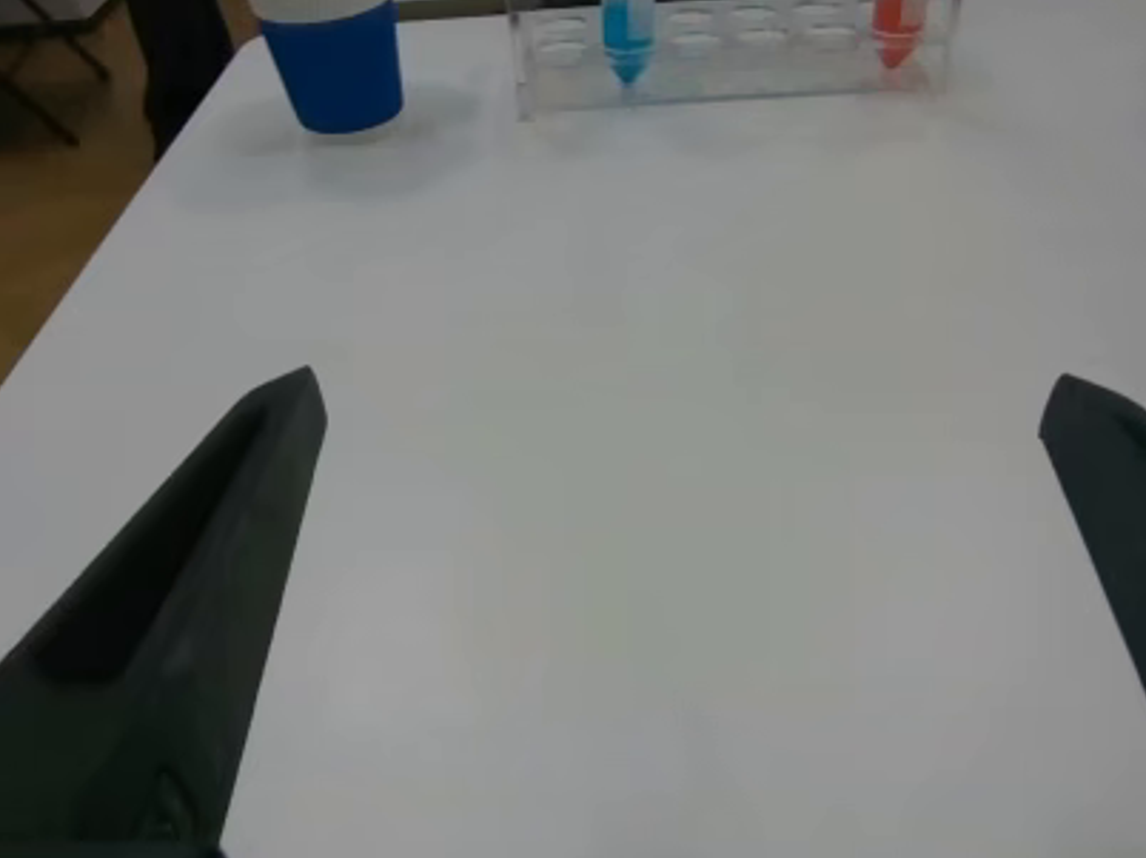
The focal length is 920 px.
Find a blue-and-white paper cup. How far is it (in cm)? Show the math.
Position in the image: (326, 1)
Edges: (263, 37), (394, 26)
Span in the image = √((394 − 263)² + (37 − 26)²) = 131 px
Actual span ≈ 6.5 cm
Depth = focal length × actual span ÷ span in the image = 920 × 6.5 ÷ 131 = 45.6 cm
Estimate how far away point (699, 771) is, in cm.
23.3
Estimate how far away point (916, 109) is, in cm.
49.6
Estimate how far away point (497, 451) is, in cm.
32.1
